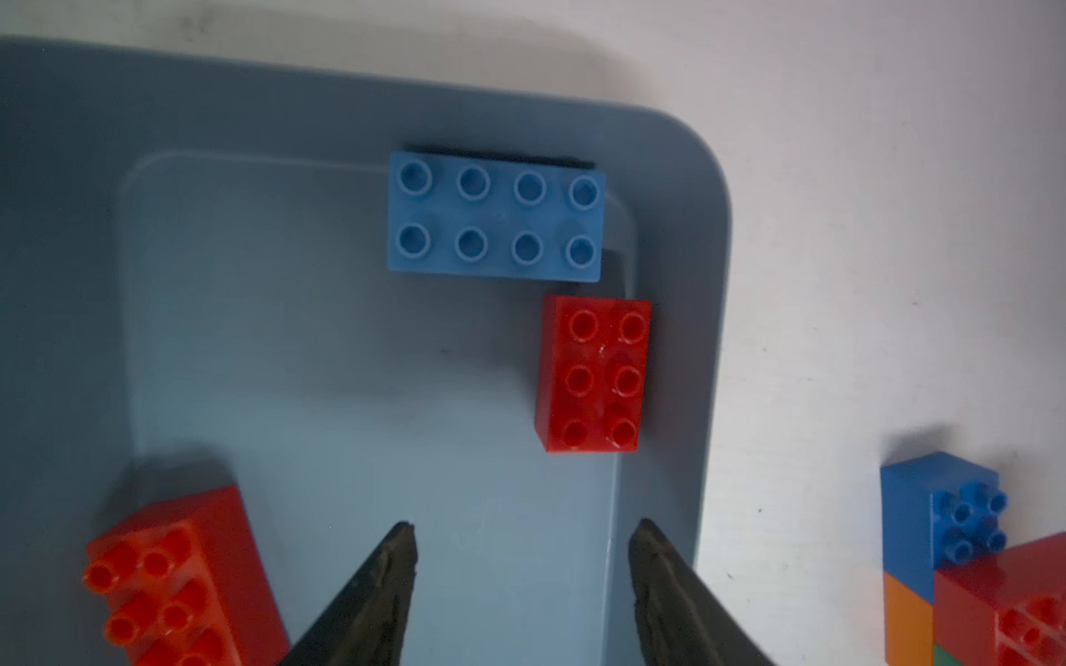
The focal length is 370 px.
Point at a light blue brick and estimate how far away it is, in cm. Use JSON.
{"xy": [523, 227], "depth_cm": 11.1}
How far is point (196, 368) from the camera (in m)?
0.124
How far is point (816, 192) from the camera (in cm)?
14.6
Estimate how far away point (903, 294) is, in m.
0.156
